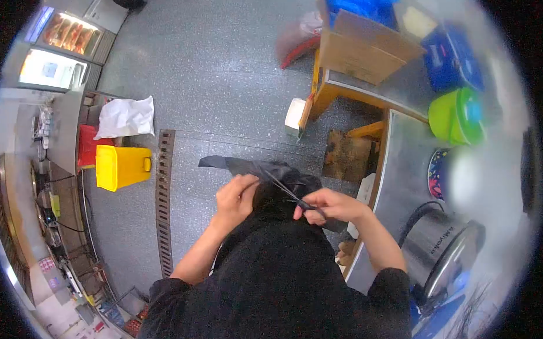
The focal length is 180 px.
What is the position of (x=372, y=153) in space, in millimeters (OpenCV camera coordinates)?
(845, -131, 1329)

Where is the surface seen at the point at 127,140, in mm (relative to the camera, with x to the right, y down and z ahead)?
(-1432, -297, 1363)

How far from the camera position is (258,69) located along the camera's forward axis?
54.22 inches

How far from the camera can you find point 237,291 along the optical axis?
34.6 centimetres

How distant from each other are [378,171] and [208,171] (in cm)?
135.8

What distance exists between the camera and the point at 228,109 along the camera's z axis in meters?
1.45

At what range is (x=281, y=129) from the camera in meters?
1.43

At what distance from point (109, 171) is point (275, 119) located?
57.40 inches

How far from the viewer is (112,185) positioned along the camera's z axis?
105.4cm

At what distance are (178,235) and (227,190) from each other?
5.527 ft

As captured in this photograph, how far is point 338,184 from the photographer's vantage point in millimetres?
1442

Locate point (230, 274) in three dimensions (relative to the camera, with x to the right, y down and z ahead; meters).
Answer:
(-0.090, 0.240, 0.352)

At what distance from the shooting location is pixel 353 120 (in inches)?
53.43

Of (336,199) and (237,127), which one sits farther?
(237,127)

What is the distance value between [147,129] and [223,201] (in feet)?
5.45

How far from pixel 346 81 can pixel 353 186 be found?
41.31 inches

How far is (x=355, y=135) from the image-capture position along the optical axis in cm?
135.2

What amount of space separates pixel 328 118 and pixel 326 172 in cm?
44.8

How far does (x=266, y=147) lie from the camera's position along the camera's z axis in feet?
4.83
